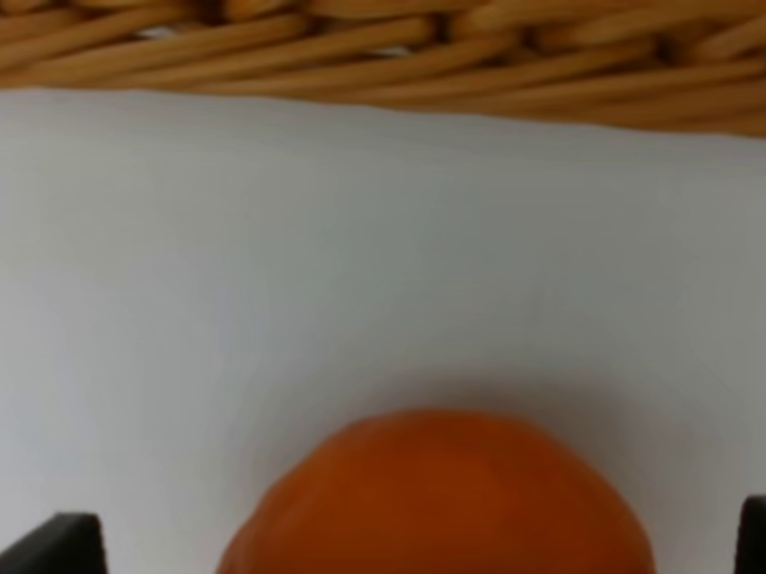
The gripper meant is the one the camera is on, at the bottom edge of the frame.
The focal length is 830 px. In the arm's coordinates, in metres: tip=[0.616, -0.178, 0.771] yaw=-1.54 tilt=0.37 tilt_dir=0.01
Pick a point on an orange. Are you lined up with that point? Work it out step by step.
Orange: pixel (435, 552)
Where the gripper would land: (423, 550)
Offset right in the image ≈ 0.001 m
Offset up in the image ≈ 0.000 m
Image right, in the arm's axes = (cos(yaw), sin(yaw)) = (cos(-1.54), sin(-1.54)) = (0.031, -1.000)
Image up, in the arm's axes = (-sin(yaw), cos(yaw)) = (1.000, 0.031)
Move = offset right · image right + offset up · image up = 0.001 · (0.031, -1.000) + 0.000 · (1.000, 0.031) = (0.000, -0.001) m
New position = tip + move = (0.616, -0.178) + (0.000, -0.001) = (0.616, -0.179) m
Distance to move = √(0.000² + (-0.001)²) = 0.001 m
Lined up (within 0.02 m)? 0.001 < 0.02, so yes
